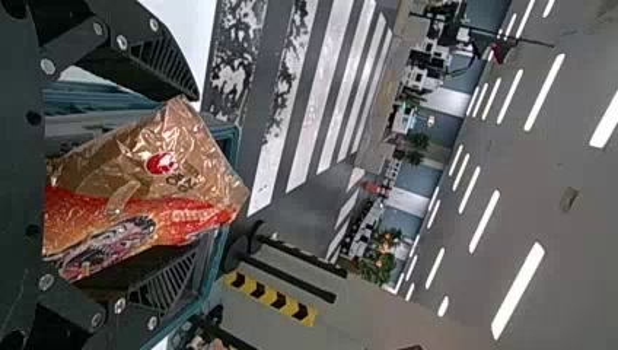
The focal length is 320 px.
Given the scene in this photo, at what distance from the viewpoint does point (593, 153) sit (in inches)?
122.84

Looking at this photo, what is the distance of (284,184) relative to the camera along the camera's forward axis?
314.5 cm

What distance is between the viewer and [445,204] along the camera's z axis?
33.891 ft

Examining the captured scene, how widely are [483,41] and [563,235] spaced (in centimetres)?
355.4

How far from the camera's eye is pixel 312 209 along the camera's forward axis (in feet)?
15.045

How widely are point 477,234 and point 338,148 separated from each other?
3270 millimetres

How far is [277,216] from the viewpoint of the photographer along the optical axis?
326.7cm

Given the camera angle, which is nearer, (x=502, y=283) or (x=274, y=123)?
(x=274, y=123)

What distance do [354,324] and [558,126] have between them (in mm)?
3835

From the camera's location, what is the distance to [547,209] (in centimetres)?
363.3

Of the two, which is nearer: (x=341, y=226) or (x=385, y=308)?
(x=385, y=308)

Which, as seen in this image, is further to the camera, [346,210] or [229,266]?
[346,210]

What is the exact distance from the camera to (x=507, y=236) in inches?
175.67

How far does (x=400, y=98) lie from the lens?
8.710 m

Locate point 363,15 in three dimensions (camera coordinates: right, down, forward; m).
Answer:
(0.630, -1.834, 3.641)

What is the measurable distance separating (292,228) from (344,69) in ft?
6.586

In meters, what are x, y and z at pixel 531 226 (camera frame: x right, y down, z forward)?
(2.749, 0.660, 3.880)

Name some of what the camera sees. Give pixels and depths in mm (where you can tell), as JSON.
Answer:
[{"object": "teal-rimmed crate", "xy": [232, 156]}, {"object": "bag", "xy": [146, 175], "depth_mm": 153}]
